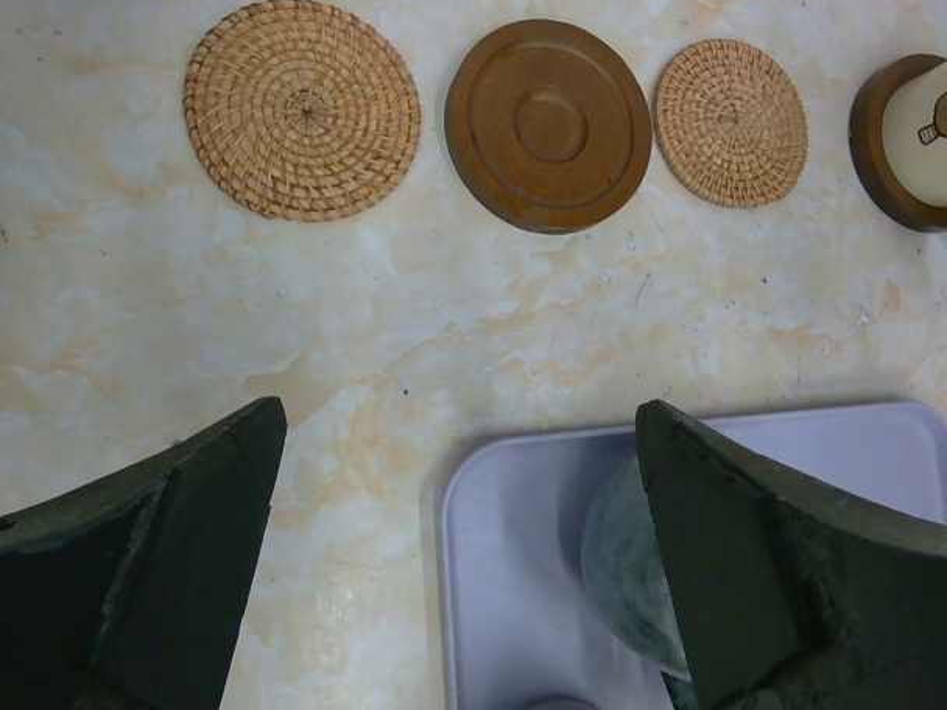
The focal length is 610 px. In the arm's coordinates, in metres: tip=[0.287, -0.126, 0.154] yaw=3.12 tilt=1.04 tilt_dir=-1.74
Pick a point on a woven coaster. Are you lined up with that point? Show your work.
Woven coaster: at (301, 98)
Spot straight below the gripper: (392, 421)
Error right in the image ≈ -0.046 m
Error up in the image ≈ 0.147 m
Image right, in the arm's axes = (cos(yaw), sin(yaw)) = (cos(3.12), sin(3.12)) = (-1.000, 0.022)
Image up, in the arm's axes = (-sin(yaw), cos(yaw)) = (-0.022, -1.000)
Move = error right * image right + error up * image up = -0.046 * (-1.000, 0.022) + 0.147 * (-0.022, -1.000) = (0.043, -0.148) m
New position = tip + move = (0.287, -0.126) + (0.043, -0.148) = (0.330, -0.274) m
Length of the move = sqrt(0.043^2 + (-0.148)^2) = 0.154 m
Lined up (within 0.02 m)? 0.154 >= 0.02, so no
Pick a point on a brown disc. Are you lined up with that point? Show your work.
Brown disc: at (547, 114)
Spot straight below the gripper: (392, 421)
Error right in the image ≈ 0.075 m
Error up in the image ≈ 0.154 m
Image right, in the arm's axes = (cos(yaw), sin(yaw)) = (cos(3.12), sin(3.12)) = (-1.000, 0.022)
Image up, in the arm's axes = (-sin(yaw), cos(yaw)) = (-0.022, -1.000)
Move = error right * image right + error up * image up = 0.075 * (-1.000, 0.022) + 0.154 * (-0.022, -1.000) = (-0.078, -0.152) m
New position = tip + move = (0.287, -0.126) + (-0.078, -0.152) = (0.209, -0.278) m
Length of the move = sqrt((-0.078)^2 + (-0.152)^2) = 0.171 m
Lined up (within 0.02 m)? 0.171 >= 0.02, so no
